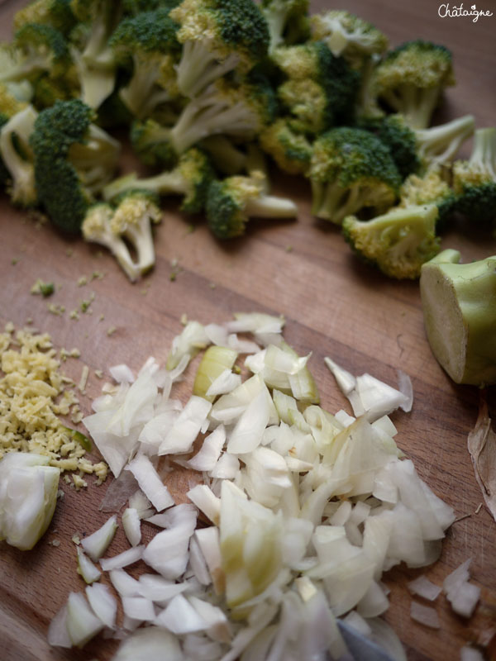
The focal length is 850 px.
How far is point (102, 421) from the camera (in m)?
0.247
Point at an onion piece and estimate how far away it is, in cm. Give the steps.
Position in the image: (100, 539)
Edges: (88, 554), (116, 516)
Apparent span = √((116 - 88)² + (554 - 516)²) = 47 px
Actual span ≈ 1.3 cm
Distance = focal length · actual span / apparent span = 850 · 1.3 / 47 = 23.5 cm
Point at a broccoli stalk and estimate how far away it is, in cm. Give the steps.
Position in the image: (172, 182)
Edges: (103, 190), (212, 176)
Apparent span = √((212 - 103)² + (190 - 176)²) = 110 px
Actual span ≈ 3.7 cm
Distance = focal length · actual span / apparent span = 850 · 3.7 / 110 = 28.6 cm
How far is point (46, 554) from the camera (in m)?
0.233
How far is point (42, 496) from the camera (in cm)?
23.0
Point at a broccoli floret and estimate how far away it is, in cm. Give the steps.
Position in the image: (71, 160)
Edges: (69, 231), (73, 99)
Apparent span = √((73 - 69)² + (231 - 99)²) = 132 px
Actual span ≈ 4.4 cm
Distance = focal length · actual span / apparent span = 850 · 4.4 / 132 = 28.3 cm
